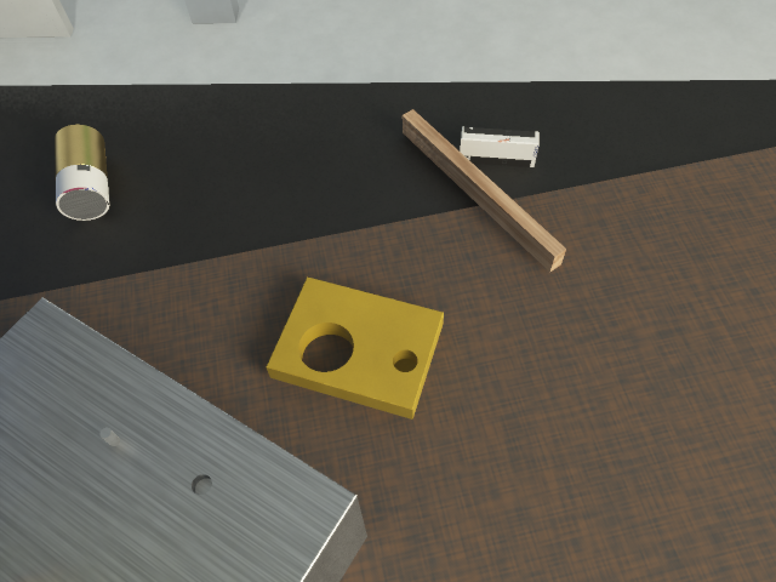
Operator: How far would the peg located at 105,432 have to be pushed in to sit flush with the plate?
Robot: about 11 millimeters
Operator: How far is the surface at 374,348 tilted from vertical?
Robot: about 90 deg
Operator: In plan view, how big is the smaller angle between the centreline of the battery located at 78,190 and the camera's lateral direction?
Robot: about 74 deg
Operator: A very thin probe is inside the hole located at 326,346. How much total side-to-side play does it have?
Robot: about 32 millimeters
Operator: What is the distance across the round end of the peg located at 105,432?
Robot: about 5 millimeters
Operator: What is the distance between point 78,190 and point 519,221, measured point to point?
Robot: about 290 millimeters
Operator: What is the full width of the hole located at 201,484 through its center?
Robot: about 9 millimeters
